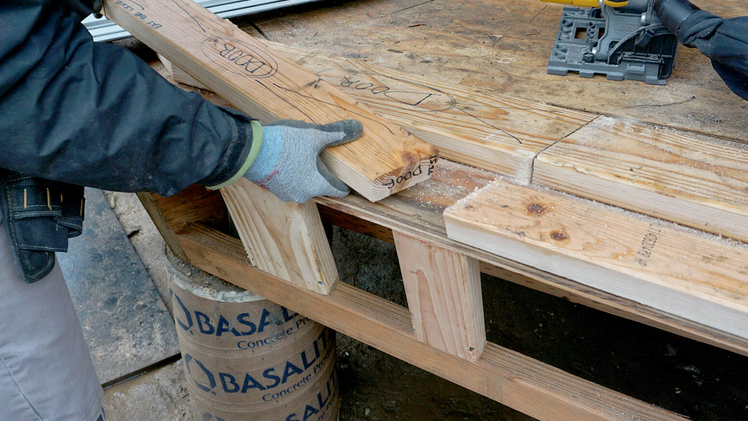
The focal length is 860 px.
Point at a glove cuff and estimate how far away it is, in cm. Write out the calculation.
Pixel: (247, 159)
Opposite edges: (219, 189), (262, 126)
Apparent size = sqrt((262 - 219)^2 + (189 - 126)^2) = 76 px
Actual size: about 9.5 cm
Distance from the camera = focal length * actual size / apparent size = 860 * 9.5 / 76 = 107.5 cm
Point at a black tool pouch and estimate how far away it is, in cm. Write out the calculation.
Pixel: (38, 219)
Opposite edges: (29, 175), (48, 273)
Apparent size = sqrt((48 - 29)^2 + (273 - 175)^2) = 100 px
Actual size: about 13.0 cm
Distance from the camera = focal length * actual size / apparent size = 860 * 13.0 / 100 = 111.8 cm
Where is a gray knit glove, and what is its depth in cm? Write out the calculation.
Pixel: (300, 158)
Opposite edges: (251, 181), (362, 130)
Apparent size = sqrt((362 - 251)^2 + (181 - 130)^2) = 122 px
Actual size: about 15.3 cm
Distance from the camera = focal length * actual size / apparent size = 860 * 15.3 / 122 = 107.9 cm
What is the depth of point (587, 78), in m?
1.326
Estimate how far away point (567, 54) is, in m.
1.352
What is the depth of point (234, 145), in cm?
105.5
